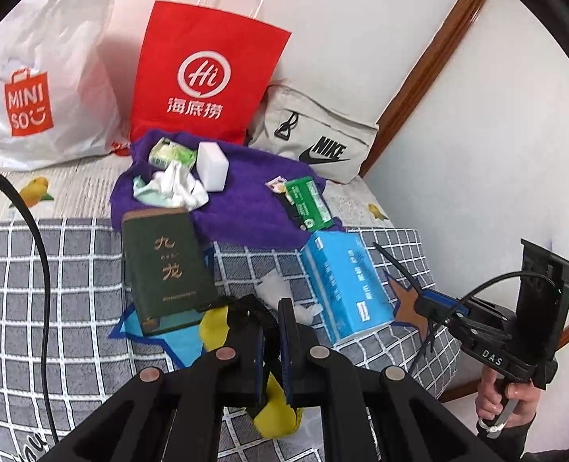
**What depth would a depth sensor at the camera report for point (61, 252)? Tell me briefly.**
From where the picture was taken, point (61, 252) is about 19.4 centimeters away.

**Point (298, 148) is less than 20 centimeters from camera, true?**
No.

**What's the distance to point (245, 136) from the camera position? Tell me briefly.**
Seen from the camera, point (245, 136) lies at a depth of 49.8 centimeters.

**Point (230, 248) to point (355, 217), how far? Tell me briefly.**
The direct distance between point (230, 248) and point (355, 217) works out to 33.1 centimeters.

